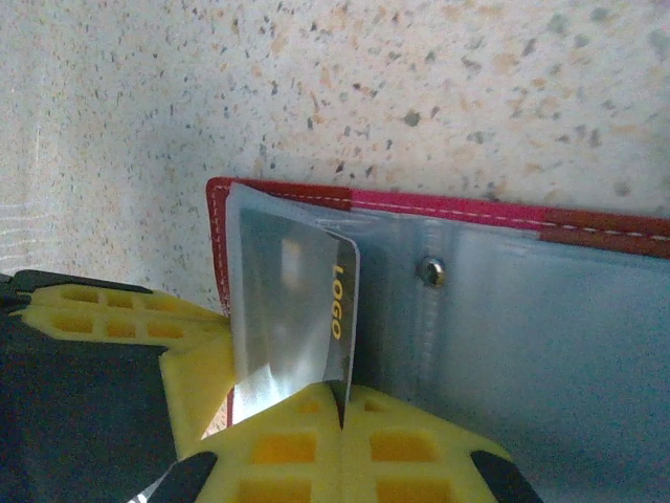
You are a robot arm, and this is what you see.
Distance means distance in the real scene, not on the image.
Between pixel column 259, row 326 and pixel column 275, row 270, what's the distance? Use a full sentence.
A straight line from pixel column 259, row 326 to pixel column 275, row 270 would be 0.020 m long.
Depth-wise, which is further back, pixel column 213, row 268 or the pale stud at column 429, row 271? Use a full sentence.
As for pixel column 213, row 268 and the pale stud at column 429, row 271, the farther away is pixel column 213, row 268.
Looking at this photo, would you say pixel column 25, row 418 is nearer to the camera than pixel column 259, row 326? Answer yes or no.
Yes
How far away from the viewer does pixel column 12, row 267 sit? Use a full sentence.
Seen from the camera, pixel column 12, row 267 lies at a depth of 0.412 m.
